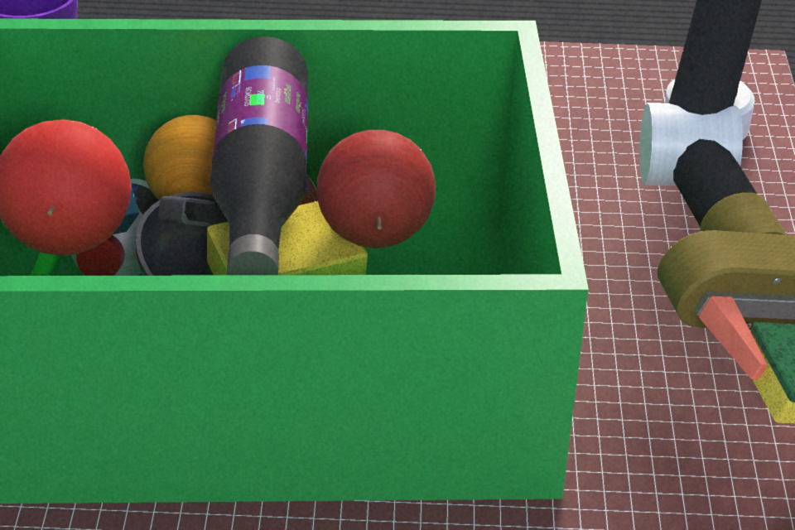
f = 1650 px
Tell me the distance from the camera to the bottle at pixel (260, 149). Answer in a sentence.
From the lens, the bottle at pixel (260, 149) is about 1.017 m away.

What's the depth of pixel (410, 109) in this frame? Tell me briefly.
Pixel (410, 109) is at a depth of 1.196 m.

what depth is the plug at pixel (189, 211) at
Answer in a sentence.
From where the picture was taken, the plug at pixel (189, 211) is about 1.047 m away.

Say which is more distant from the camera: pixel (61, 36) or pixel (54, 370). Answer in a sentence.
Of pixel (61, 36) and pixel (54, 370), the one sitting further away is pixel (61, 36).

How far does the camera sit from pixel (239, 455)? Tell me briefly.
The camera sees pixel (239, 455) at a depth of 1.006 m.

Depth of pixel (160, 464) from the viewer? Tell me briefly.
The range from the camera to pixel (160, 464) is 1.009 m.

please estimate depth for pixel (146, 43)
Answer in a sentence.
From the viewpoint of this photo, pixel (146, 43) is 1.155 m away.

